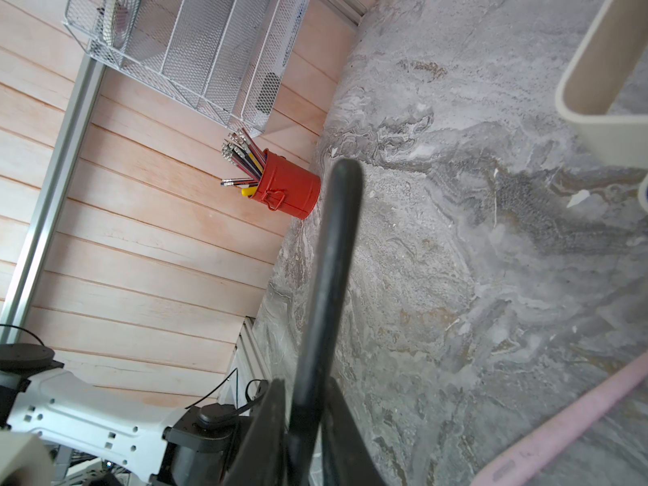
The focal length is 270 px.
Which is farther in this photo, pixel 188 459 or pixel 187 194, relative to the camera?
pixel 187 194

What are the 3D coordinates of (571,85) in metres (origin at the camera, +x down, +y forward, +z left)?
(-0.056, 0.110, -0.094)

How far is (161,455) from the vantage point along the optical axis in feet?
0.990

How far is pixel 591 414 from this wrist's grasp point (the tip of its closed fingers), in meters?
0.165

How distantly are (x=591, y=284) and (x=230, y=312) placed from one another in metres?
0.632

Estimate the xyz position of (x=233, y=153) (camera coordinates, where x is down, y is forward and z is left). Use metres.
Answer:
(-0.142, 0.452, 0.157)

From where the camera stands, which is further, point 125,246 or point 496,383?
point 125,246

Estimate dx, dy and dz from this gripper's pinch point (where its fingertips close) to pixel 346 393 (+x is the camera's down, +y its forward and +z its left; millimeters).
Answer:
(115, 227, -31)

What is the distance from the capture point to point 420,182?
316 millimetres

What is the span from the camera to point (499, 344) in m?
0.206

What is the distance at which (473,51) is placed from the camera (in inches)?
12.01

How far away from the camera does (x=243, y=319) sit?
67.0cm

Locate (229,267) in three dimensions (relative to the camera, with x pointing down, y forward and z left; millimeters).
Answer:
(54, 633, 228)

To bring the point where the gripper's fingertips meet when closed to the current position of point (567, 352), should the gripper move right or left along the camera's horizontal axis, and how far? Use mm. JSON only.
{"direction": "right", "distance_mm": 152}

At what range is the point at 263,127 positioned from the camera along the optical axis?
19.53 inches

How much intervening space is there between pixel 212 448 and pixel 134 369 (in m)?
0.410

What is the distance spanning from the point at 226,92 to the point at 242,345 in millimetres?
512

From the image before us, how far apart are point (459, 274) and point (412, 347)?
3.05 inches

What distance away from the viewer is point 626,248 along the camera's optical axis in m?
0.168

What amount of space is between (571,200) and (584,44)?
0.391 feet

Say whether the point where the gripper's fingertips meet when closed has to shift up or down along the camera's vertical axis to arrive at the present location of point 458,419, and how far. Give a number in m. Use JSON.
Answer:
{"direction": "down", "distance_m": 0.075}

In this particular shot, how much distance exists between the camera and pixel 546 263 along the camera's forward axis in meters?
0.197

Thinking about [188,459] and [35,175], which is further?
[35,175]

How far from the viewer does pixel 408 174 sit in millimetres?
337

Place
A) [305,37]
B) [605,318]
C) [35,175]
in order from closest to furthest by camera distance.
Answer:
[605,318], [35,175], [305,37]

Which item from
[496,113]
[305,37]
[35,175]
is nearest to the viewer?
[496,113]

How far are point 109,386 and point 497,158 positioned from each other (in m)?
0.784
